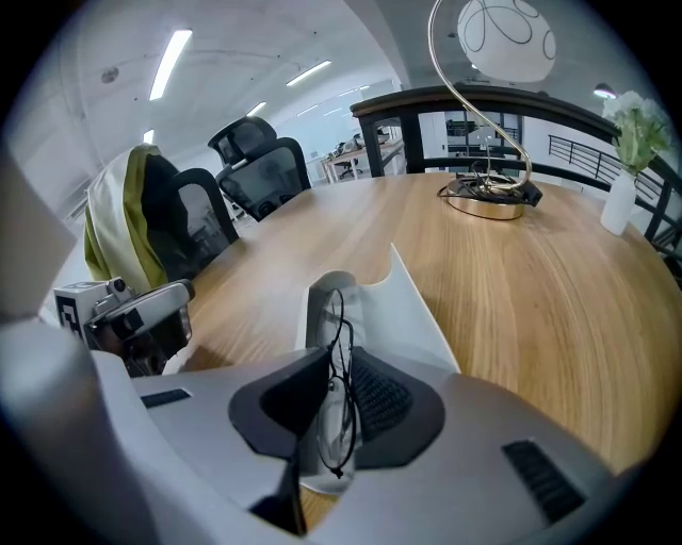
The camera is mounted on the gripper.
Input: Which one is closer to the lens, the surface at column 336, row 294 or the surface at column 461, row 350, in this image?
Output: surface at column 461, row 350
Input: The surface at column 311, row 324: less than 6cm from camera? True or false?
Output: False
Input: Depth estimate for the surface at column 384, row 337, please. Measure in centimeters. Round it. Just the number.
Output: 13
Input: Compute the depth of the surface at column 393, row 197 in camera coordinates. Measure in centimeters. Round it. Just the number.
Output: 34
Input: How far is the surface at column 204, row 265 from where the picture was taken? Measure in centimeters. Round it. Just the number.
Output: 51
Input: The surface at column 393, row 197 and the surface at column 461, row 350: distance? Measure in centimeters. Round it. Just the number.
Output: 33
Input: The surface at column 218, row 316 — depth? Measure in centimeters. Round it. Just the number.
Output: 21
